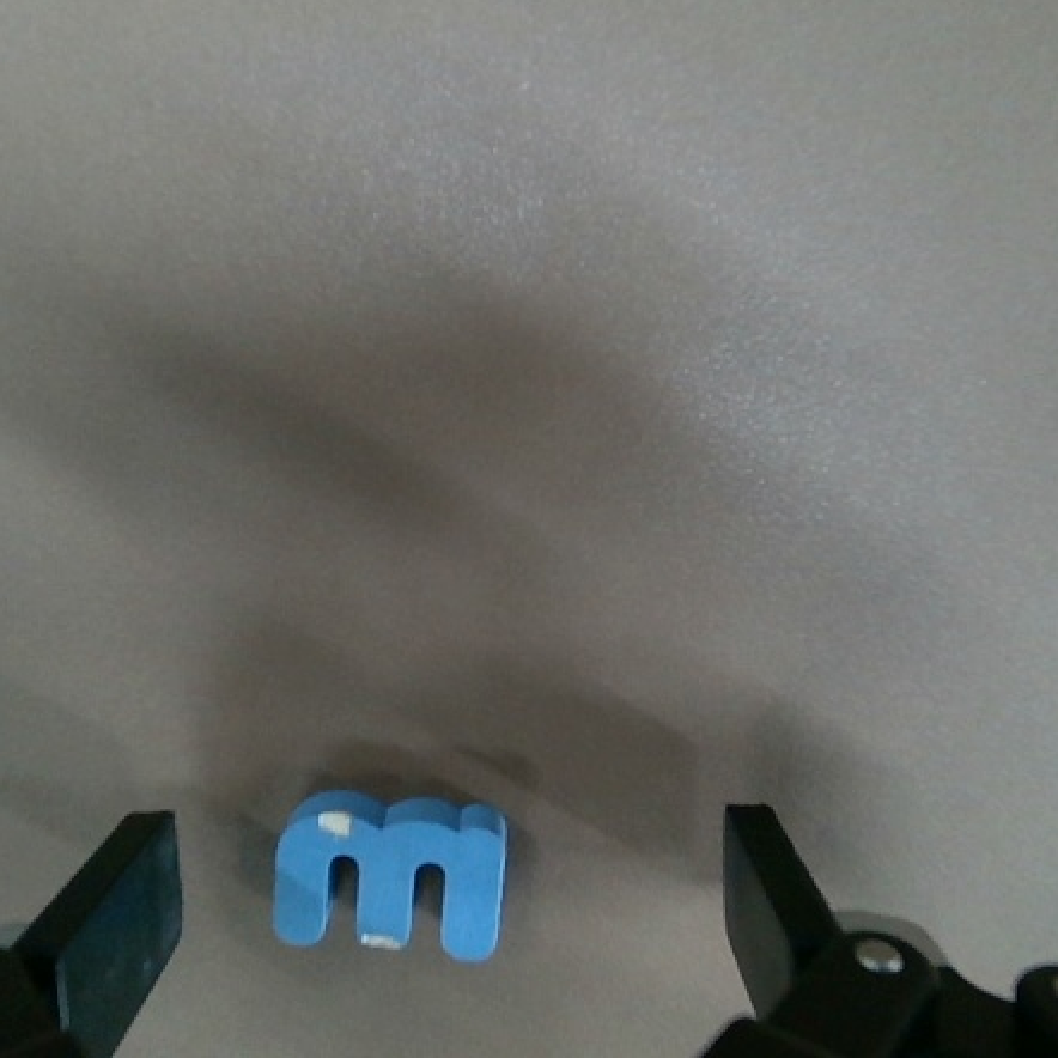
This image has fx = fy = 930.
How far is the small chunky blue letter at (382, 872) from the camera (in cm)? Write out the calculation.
Actual size ≈ 3.6 cm
Edges: (275, 863), (504, 884)
Apparent size = sqrt((504 - 275)^2 + (884 - 863)^2) = 230 px
Distance = focal length * actual size / apparent size = 930 * 3.6 / 230 = 14.6 cm
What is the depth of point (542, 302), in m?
0.14
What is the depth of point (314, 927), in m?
0.15
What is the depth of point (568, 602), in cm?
14.5
